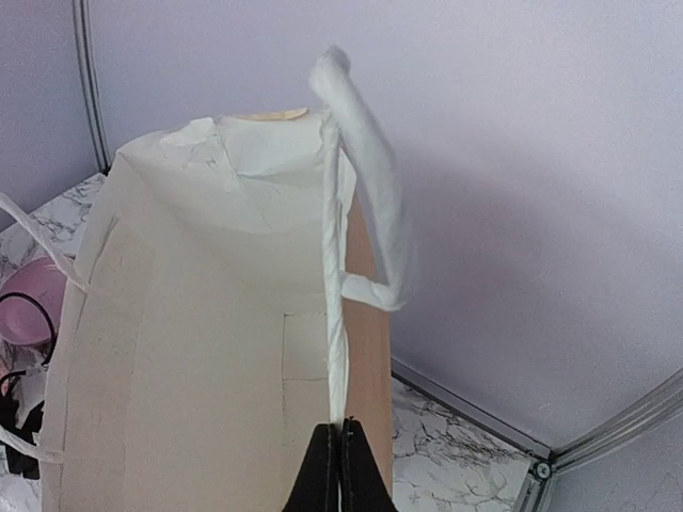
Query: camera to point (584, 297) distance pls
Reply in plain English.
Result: Around 0.34 m.
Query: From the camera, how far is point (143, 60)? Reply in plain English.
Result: The depth is 0.54 m.
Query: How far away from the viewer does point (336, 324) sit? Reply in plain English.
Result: The depth is 0.10 m.
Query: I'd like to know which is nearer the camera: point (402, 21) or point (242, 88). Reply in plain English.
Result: Going with point (402, 21).
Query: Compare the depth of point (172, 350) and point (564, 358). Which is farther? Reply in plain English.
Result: Point (564, 358) is the farther one.
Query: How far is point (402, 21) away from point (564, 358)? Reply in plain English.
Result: I'd say 0.43 m.
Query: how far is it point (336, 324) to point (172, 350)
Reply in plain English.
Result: About 0.12 m.
